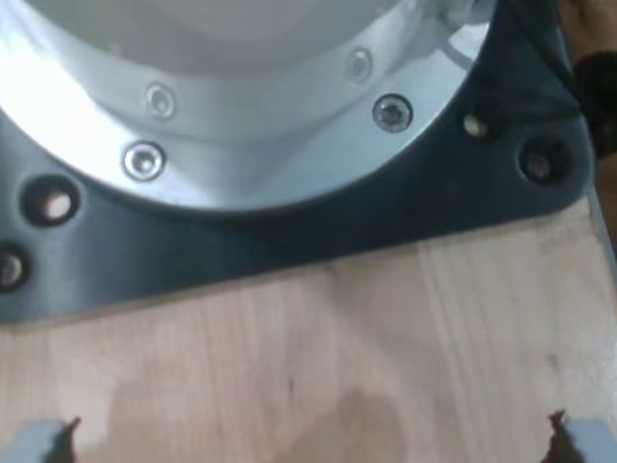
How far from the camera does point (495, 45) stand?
0.609ft

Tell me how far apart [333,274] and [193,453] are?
4.9cm

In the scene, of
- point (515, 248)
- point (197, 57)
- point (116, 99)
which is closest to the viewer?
point (197, 57)

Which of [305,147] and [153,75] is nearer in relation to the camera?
[153,75]

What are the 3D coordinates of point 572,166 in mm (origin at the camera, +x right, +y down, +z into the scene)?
(60, -15, 184)

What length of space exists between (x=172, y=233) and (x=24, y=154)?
0.120 ft

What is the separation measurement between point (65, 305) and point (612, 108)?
13.0 cm

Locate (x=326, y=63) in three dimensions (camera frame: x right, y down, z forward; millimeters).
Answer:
(3, -31, 148)

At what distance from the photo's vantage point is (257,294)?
183 millimetres

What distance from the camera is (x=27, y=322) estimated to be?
179mm

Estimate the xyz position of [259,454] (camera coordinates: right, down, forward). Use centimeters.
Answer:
(-1.0, 4.8, 17.8)

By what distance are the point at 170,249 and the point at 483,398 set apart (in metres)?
0.077

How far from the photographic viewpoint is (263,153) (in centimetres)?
17.0

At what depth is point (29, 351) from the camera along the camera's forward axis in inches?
7.06

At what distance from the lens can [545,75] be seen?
0.607 ft

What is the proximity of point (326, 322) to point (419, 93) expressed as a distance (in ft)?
0.179

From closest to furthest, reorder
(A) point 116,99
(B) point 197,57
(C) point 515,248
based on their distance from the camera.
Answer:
(B) point 197,57 < (A) point 116,99 < (C) point 515,248

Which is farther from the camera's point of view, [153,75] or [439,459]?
[439,459]

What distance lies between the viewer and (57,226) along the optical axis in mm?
179

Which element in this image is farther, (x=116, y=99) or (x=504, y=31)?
(x=504, y=31)

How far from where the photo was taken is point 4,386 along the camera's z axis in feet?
0.585

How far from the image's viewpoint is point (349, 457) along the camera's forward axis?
0.178 m

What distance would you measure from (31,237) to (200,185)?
4.0cm
